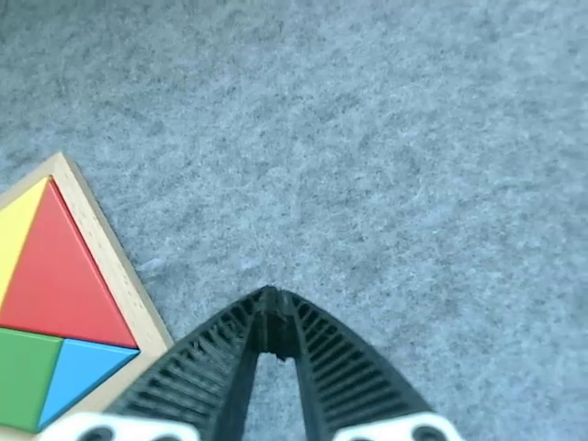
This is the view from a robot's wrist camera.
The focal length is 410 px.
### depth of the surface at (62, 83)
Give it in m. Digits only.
0.233

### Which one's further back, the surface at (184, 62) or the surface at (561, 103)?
surface at (184, 62)

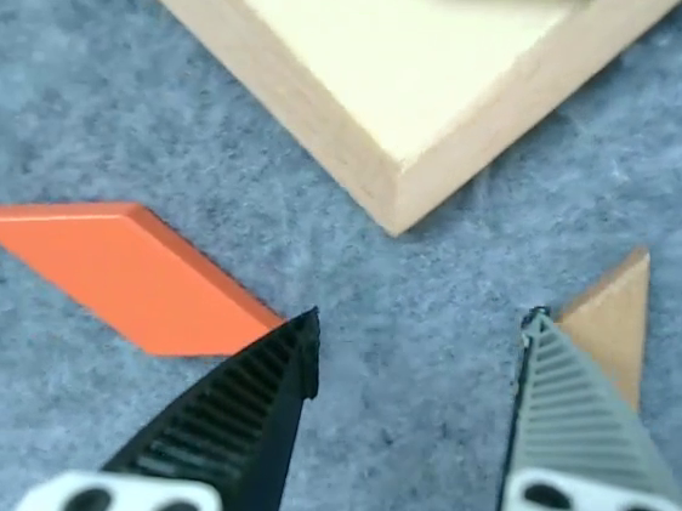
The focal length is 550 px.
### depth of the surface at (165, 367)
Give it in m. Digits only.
0.137

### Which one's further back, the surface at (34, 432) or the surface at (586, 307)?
surface at (34, 432)

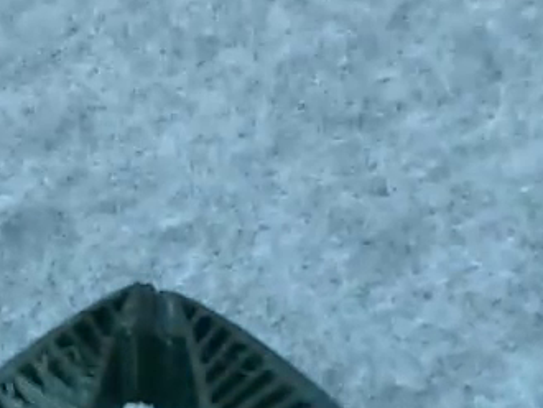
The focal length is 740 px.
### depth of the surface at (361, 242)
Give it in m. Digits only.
0.160

